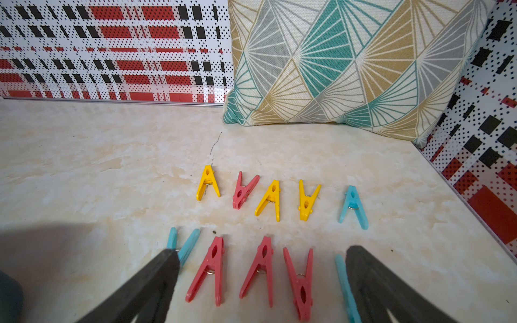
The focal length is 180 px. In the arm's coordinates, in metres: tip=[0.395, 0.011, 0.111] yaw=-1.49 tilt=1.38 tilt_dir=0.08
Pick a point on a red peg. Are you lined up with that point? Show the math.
Red peg: pixel (300, 284)
Going straight down, the gripper lands at: (259, 320)
Gap right in the picture: about 0.037 m
Gap up in the picture: about 0.021 m
Picture right, in the arm's axes = (cos(yaw), sin(yaw)) = (cos(-1.49), sin(-1.49)) = (0.081, -0.997)
Picture up, in the arm's axes = (-sin(yaw), cos(yaw)) = (0.997, 0.081)
Move = gap right * picture right + gap up * picture up = 0.037 * (0.081, -0.997) + 0.021 * (0.997, 0.081) = (0.024, -0.035) m
Target = tip + move = (0.395, 0.011) + (0.024, -0.035) = (0.419, -0.024) m
Distance to move = sqrt(0.024^2 + (-0.035)^2) = 0.042 m
Lined up (within 0.02 m)? 0.042 >= 0.02, so no
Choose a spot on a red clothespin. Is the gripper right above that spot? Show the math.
Red clothespin: pixel (262, 263)
Going straight down, the gripper lands at: (259, 320)
Gap right in the picture: about 0.003 m
Gap up in the picture: about 0.038 m
Picture right, in the arm's axes = (cos(yaw), sin(yaw)) = (cos(-1.49), sin(-1.49)) = (0.081, -0.997)
Picture up, in the arm's axes = (-sin(yaw), cos(yaw)) = (0.997, 0.081)
Move = gap right * picture right + gap up * picture up = 0.003 * (0.081, -0.997) + 0.038 * (0.997, 0.081) = (0.038, 0.000) m
Target = tip + move = (0.395, 0.011) + (0.038, 0.000) = (0.433, 0.011) m
Distance to move = sqrt(0.038^2 + 0.000^2) = 0.038 m
Lined up (within 0.02 m)? 0.038 >= 0.02, so no
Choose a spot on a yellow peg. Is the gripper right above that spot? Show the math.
Yellow peg: pixel (307, 201)
Going straight down, the gripper lands at: (259, 320)
Gap right in the picture: about 0.060 m
Gap up in the picture: about 0.108 m
Picture right, in the arm's axes = (cos(yaw), sin(yaw)) = (cos(-1.49), sin(-1.49)) = (0.081, -0.997)
Picture up, in the arm's axes = (-sin(yaw), cos(yaw)) = (0.997, 0.081)
Move = gap right * picture right + gap up * picture up = 0.060 * (0.081, -0.997) + 0.108 * (0.997, 0.081) = (0.113, -0.051) m
Target = tip + move = (0.395, 0.011) + (0.113, -0.051) = (0.508, -0.040) m
Distance to move = sqrt(0.113^2 + (-0.051)^2) = 0.124 m
Lined up (within 0.02 m)? 0.124 >= 0.02, so no
